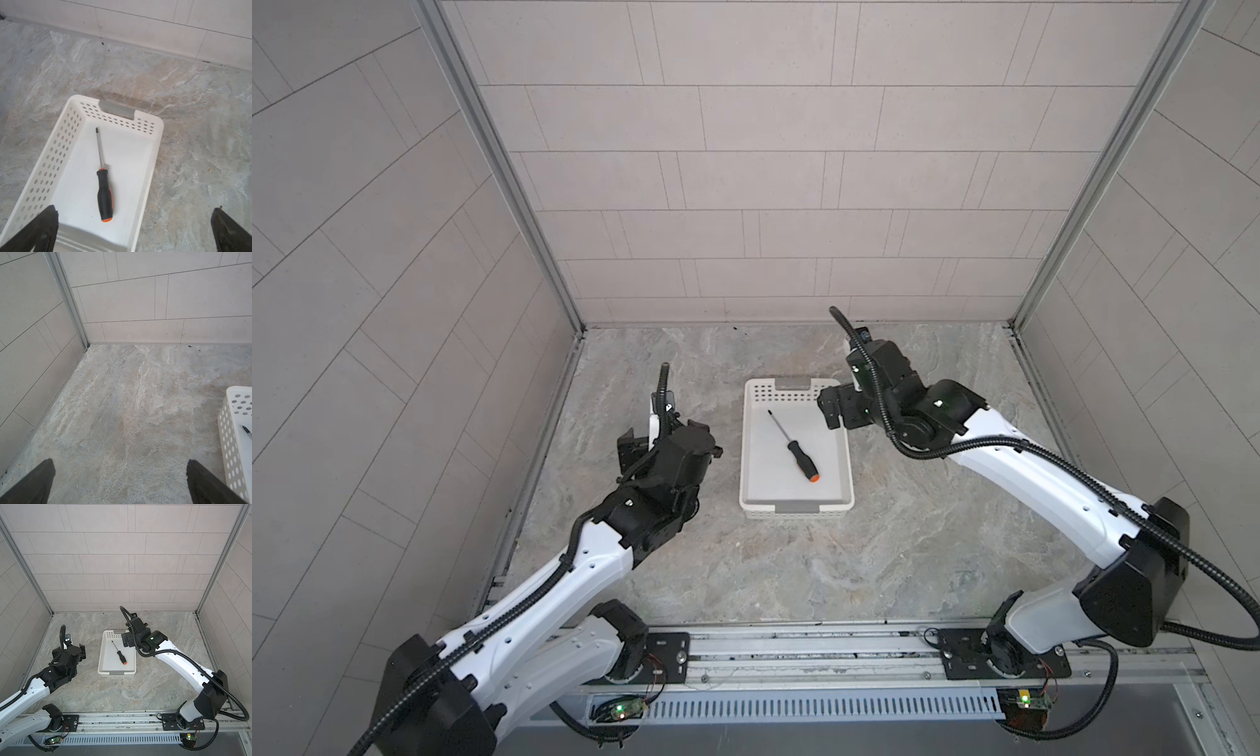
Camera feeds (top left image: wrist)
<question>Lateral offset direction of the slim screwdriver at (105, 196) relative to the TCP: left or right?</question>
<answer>Left</answer>
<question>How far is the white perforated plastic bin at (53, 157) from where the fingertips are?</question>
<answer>Approximately 0.281 m</answer>
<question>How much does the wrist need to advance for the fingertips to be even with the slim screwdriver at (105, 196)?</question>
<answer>Approximately 0.143 m</answer>
